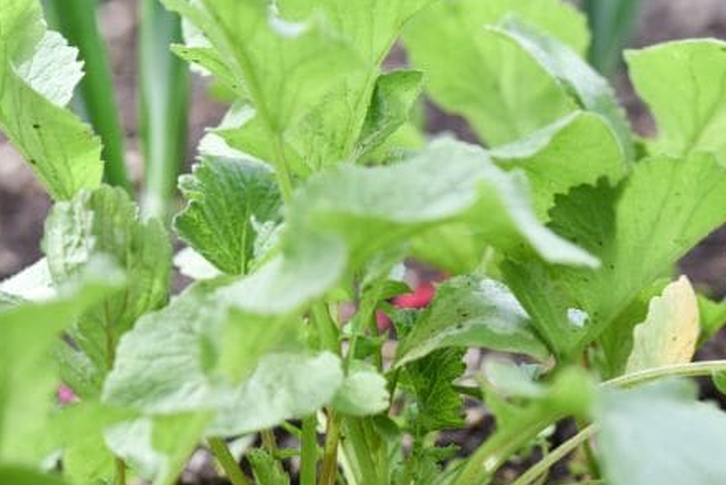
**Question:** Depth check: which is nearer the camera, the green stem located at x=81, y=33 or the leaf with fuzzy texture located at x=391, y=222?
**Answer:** the leaf with fuzzy texture

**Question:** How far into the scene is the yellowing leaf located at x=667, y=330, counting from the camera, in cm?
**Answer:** 56.0 centimeters

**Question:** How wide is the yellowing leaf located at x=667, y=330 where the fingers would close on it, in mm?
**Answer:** 14 millimeters

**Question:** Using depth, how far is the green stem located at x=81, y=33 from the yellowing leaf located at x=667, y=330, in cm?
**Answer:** 22.3 centimeters

